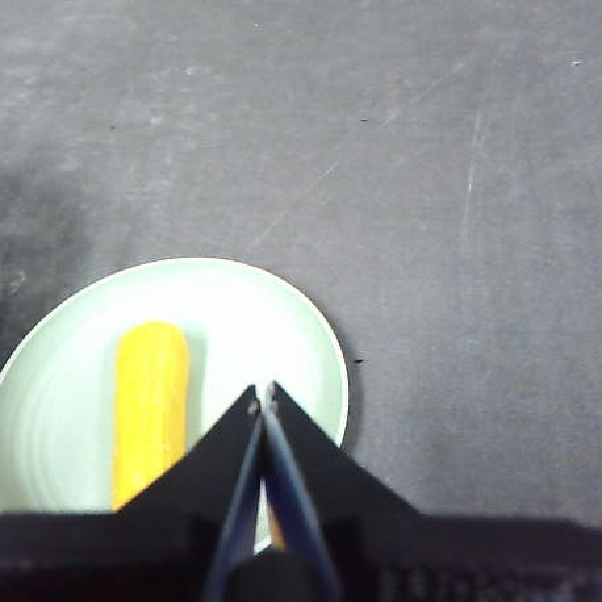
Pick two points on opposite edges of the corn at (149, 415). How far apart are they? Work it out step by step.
True size ≈ 3.8 cm
Edge pixels: (113, 414), (185, 417)
Apparent size = √((185 - 113)² + (417 - 414)²) = 72 px
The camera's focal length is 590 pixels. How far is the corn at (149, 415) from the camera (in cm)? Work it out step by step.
Distance from the camera = focal length × true size / apparent size = 590 × 3.8 / 72 = 31.1 cm
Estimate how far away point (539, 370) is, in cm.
34.3
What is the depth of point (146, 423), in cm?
29.9
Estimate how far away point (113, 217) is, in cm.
46.5
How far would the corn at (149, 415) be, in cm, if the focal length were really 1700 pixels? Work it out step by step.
Distance from the camera = focal length × true size / apparent size = 1700 × 3.8 / 72 = 89.7 cm
